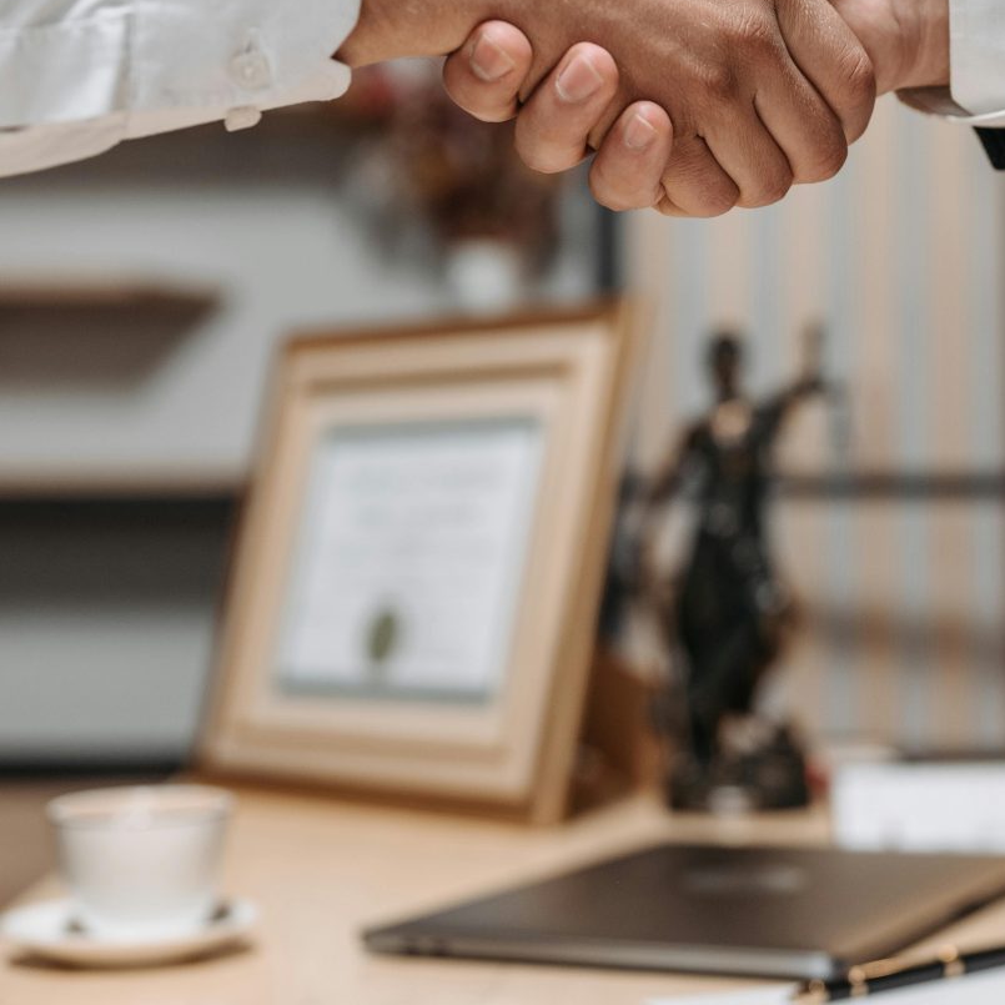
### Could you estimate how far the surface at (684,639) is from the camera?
156.1cm

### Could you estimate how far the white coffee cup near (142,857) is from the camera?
116.0cm

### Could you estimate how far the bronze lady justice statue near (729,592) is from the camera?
155.0cm

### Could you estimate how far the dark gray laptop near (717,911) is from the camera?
117.6cm

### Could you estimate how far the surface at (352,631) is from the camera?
162.9cm

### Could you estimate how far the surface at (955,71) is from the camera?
127.6cm

